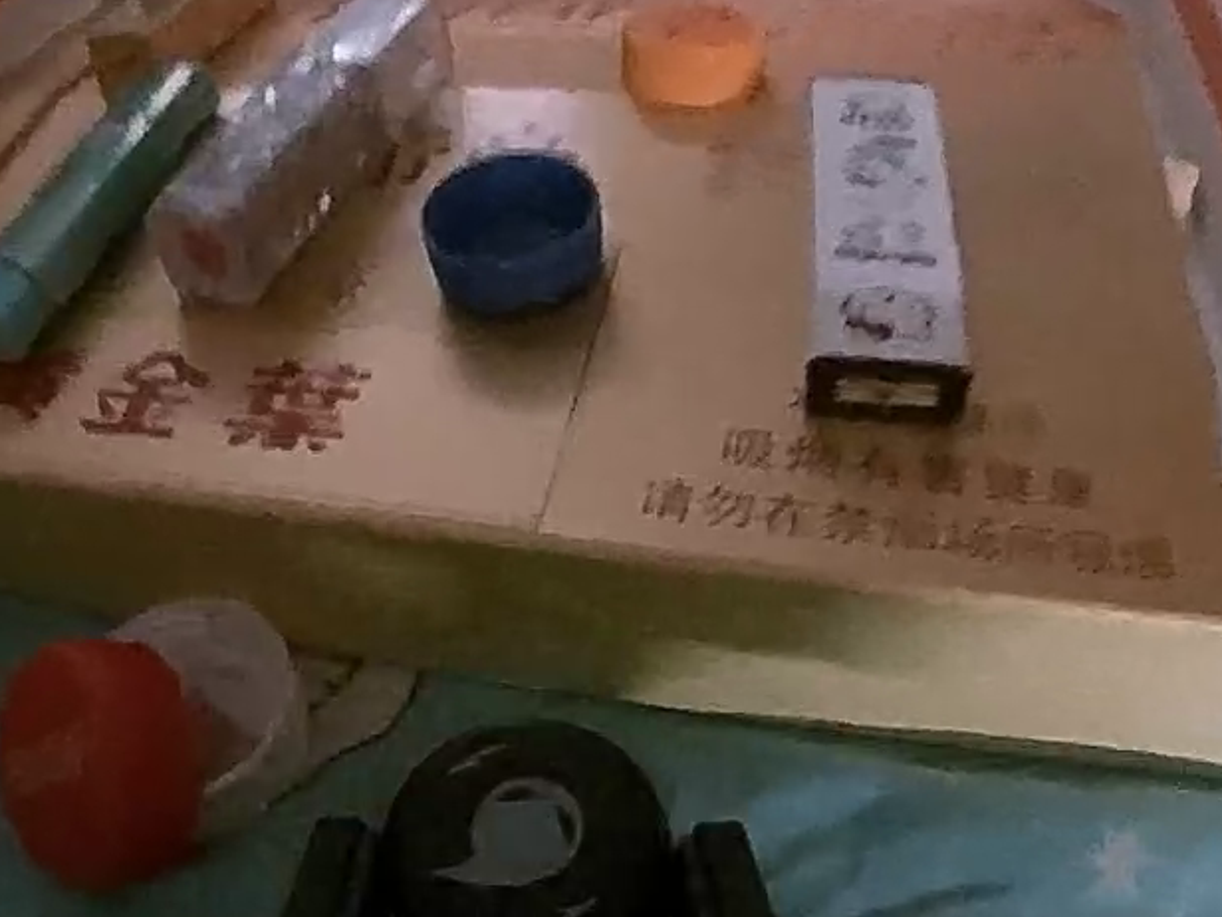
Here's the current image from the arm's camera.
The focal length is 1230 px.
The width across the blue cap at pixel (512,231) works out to 0.030 m.
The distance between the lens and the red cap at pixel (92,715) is 0.136 m.
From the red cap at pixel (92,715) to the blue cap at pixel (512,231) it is 0.114 m.
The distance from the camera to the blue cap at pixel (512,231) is 0.208 m.
